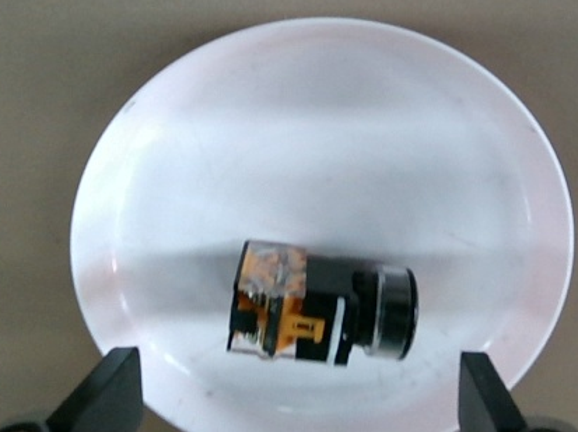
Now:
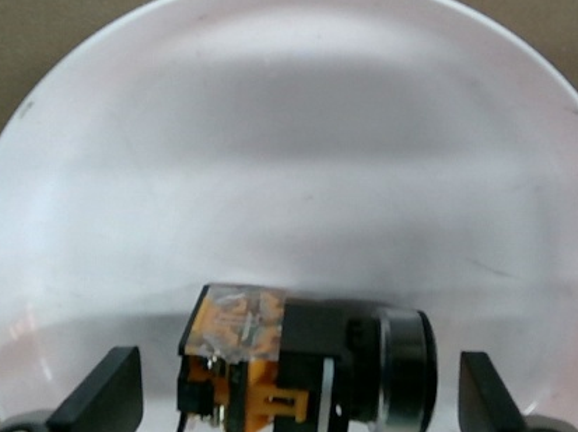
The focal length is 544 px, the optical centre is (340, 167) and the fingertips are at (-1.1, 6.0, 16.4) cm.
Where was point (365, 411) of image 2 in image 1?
[364, 338]
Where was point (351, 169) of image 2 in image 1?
[362, 160]
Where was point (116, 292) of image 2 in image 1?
[177, 242]
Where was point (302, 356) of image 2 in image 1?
[321, 295]
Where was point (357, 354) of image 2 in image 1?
[361, 296]
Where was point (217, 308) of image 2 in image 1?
[257, 258]
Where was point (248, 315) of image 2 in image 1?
[280, 265]
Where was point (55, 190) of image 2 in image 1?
[138, 165]
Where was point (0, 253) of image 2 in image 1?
[96, 211]
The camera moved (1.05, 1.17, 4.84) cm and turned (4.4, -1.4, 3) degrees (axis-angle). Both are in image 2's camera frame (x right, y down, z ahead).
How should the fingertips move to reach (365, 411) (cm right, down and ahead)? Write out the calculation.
Same point in image 1: (364, 338)
Lens distortion: small
With the camera's turn undone = (364, 338) rotated by (-4.4, 1.4, -3) degrees = (388, 384)
Parallax in y = 384 - 411 = -27 px
Pixels from centre = 384 - 167 = 217 px
Depth = (focal length · move down - pixels from centre · move ahead) / parallax = (544 · 1.17 - 217 · 4.84) / (-27) = (636.48 - 1050.28) / (-27) = -413.8 / (-27) = 15.3 cm
Right of the camera = (x - centre x) · depth / focal length = (365 - 340) · 15.3 / 544 = 0.7 cm
Down from the camera = (y - centre y) · depth / focal length = (411 - 167) · 15.3 / 544 = 6.9 cm
Offset = (right, down, depth) - fingertips = (0.7, 6.9, 15.3) - (-1.1, 6.0, 16.4) = (1.8, 0.9, -1.1) cm
Between the fingers? yes
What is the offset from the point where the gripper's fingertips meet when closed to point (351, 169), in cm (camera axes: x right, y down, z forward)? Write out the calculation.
Same point in image 1: (362, 160)
Lens distortion: small
With the camera's turn undone = (362, 160) rotated by (-4.4, 1.4, -3) degrees = (376, 200)
Parallax in y = 200 - 169 = 31 px
Pixels from centre = 200 - 167 = 33 px
Depth = (focal length · move down - pixels from centre · move ahead) / parallax = (544 · 1.17 - 33 · 4.84) / 31 = (636.48 - 159.72) / 31 = 476.76 / 31 = 15.4 cm
Right of the camera = (x - centre x) · depth / focal length = (351 - 340) · 15.4 / 544 = 0.3 cm
Down from the camera = (y - centre y) · depth / focal length = (169 - 167) · 15.4 / 544 = 0.1 cm
Offset = (right, down, depth) - fingertips = (0.3, 0.1, 15.4) - (-1.1, 6.0, 16.4) = (1.4, -5.9, -1.0) cm
Between the fingers? no
